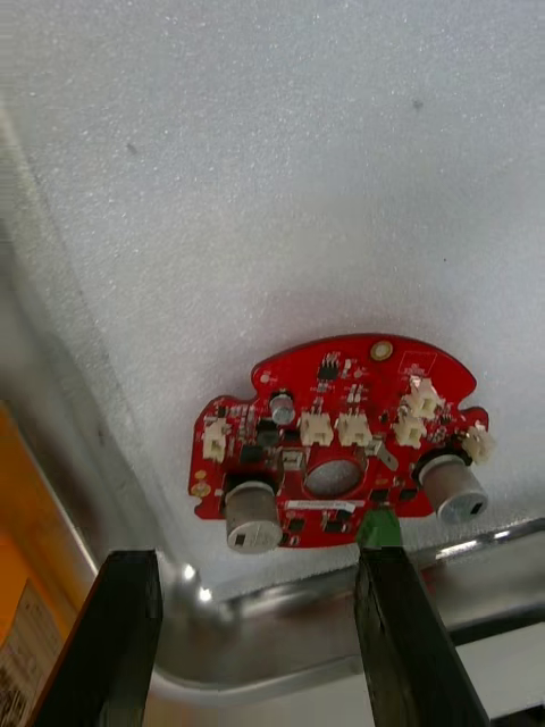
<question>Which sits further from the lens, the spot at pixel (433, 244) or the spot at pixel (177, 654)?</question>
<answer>Measured from the camera, the farther of the spot at pixel (177, 654) and the spot at pixel (433, 244) is the spot at pixel (177, 654).</answer>
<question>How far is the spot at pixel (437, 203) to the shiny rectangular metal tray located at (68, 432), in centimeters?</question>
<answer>The shiny rectangular metal tray located at (68, 432) lies at a distance from the spot at pixel (437, 203) of about 11.7 centimeters.</answer>
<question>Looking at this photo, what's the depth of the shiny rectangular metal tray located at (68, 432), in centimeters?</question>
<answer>From where the picture was taken, the shiny rectangular metal tray located at (68, 432) is about 12.0 centimeters away.</answer>
